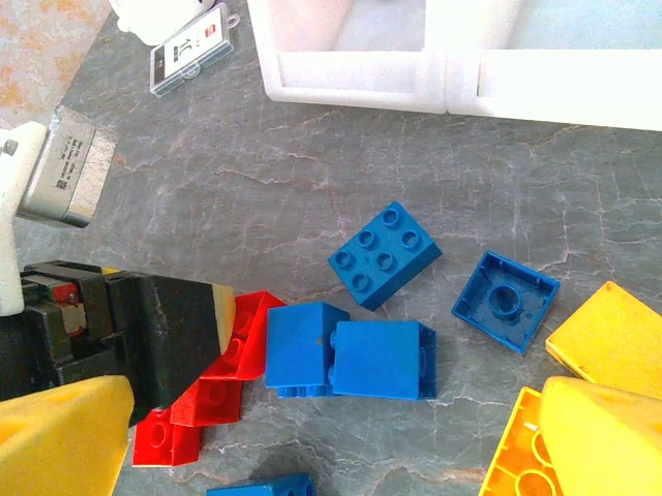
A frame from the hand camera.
Does the studded blue brick at column 385, row 359 span less than 1.3 cm in width?
Answer: no
The direction from the studded blue brick at column 385, row 359 to the red lego at column 163, row 443 in the image: down or up?
Answer: down
Is the red lego at column 163, row 443 found to the left or right of the studded blue brick at column 385, row 359 in this wrist-cam image?
Answer: left
